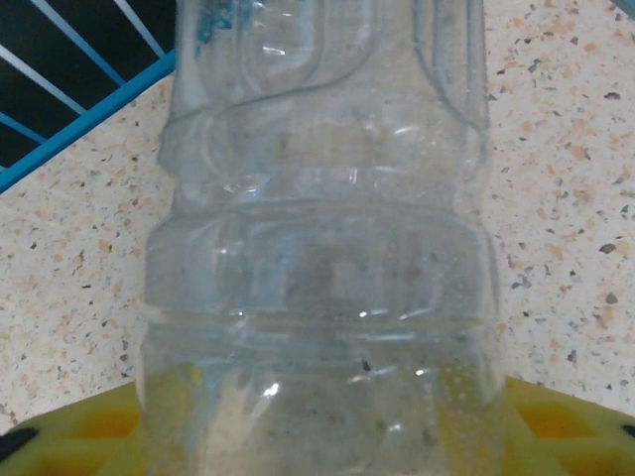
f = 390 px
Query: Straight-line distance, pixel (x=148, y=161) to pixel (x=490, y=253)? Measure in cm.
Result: My estimate is 10.6 centimetres.
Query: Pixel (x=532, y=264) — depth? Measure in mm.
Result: It's about 101 millimetres away.
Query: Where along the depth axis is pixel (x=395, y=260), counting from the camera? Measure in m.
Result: Around 0.105 metres.
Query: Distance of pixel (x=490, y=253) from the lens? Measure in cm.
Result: 10.3 centimetres or so.
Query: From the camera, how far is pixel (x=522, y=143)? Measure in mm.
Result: About 108 millimetres.
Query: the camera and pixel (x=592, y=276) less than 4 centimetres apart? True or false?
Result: false
